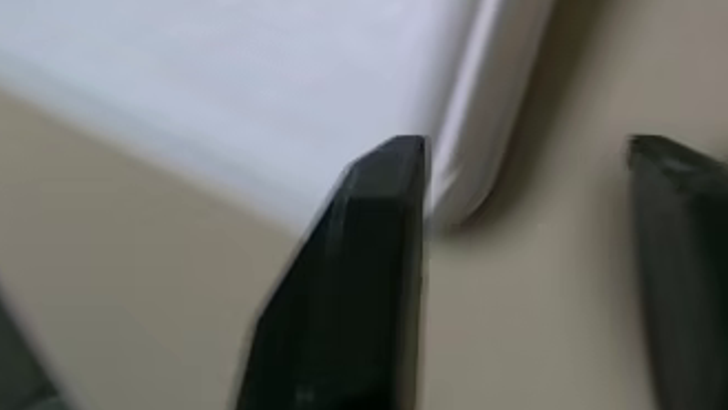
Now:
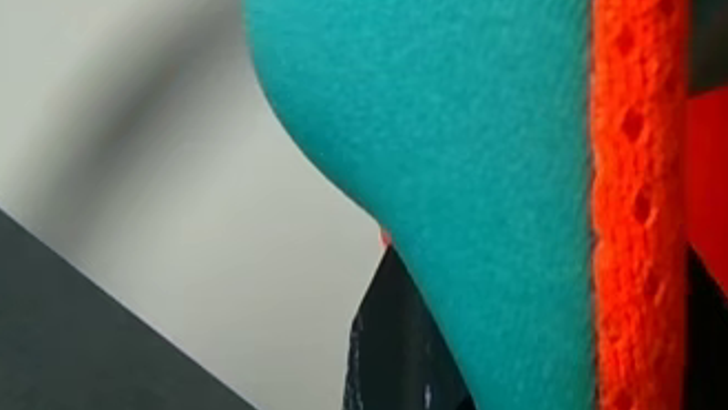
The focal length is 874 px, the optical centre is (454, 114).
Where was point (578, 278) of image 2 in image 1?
moved
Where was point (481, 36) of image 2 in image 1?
moved
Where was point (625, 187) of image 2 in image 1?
moved
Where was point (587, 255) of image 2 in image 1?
moved
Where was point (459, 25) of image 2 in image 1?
moved
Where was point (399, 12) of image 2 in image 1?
moved
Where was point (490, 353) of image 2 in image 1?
moved
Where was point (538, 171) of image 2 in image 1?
moved
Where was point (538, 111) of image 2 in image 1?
out of view
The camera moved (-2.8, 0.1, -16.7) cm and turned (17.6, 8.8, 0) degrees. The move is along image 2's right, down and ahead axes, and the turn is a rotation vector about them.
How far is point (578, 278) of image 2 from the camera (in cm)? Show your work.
Same point in image 1: it moved, so can't triangulate
Estimated depth ≈ 6.8 cm
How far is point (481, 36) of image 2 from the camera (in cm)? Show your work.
Same point in image 1: it moved, so can't triangulate
Estimated depth ≈ 6.8 cm
